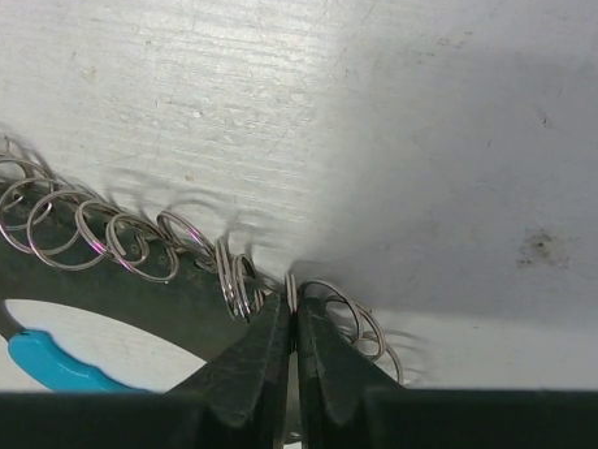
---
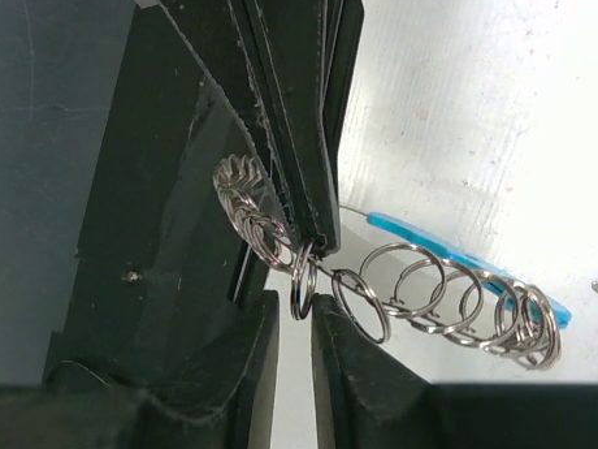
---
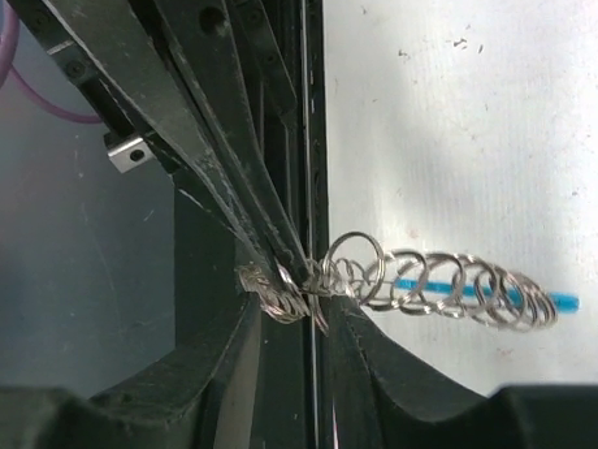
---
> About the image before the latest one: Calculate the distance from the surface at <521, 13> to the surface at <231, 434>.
329 mm
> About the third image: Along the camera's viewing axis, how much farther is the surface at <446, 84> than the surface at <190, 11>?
221 mm.
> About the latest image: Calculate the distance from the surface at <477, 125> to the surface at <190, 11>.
Best guess: 258 mm.
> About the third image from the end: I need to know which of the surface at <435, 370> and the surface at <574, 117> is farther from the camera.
The surface at <435, 370> is deeper.
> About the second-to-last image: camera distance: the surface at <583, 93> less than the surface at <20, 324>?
Yes.
